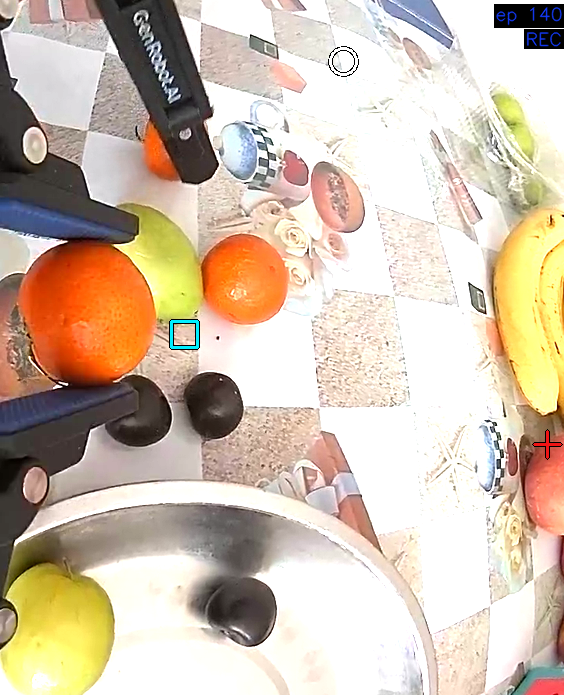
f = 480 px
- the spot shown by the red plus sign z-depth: 30.1 centimetres
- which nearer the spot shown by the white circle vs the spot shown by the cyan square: The spot shown by the cyan square
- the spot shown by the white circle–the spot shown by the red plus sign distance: 33.9 centimetres
